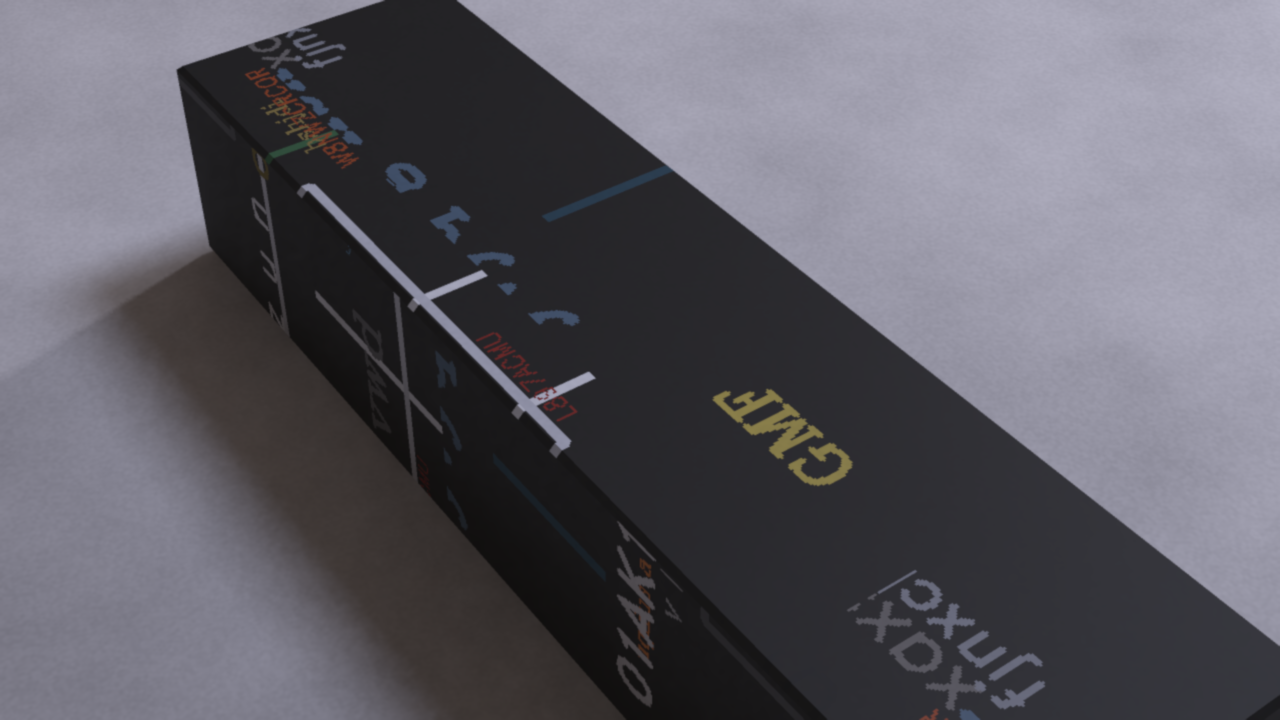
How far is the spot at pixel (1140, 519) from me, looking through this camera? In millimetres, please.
237 mm
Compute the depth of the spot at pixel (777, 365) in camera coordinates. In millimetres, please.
208 mm
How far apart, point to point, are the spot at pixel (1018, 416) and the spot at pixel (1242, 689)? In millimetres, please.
84 mm
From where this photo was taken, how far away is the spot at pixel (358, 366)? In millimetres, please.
241 mm
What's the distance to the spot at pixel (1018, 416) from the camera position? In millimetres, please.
253 mm
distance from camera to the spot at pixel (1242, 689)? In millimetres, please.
172 mm
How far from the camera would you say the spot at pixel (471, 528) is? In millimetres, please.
229 mm
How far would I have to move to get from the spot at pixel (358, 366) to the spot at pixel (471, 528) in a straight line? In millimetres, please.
30 mm
